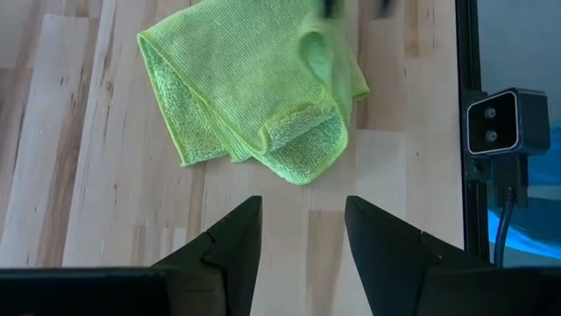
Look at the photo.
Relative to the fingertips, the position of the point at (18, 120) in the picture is higher.
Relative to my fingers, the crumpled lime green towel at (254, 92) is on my left.
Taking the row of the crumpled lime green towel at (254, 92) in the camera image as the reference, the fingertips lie below it.
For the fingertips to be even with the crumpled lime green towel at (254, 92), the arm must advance 5.4 in.
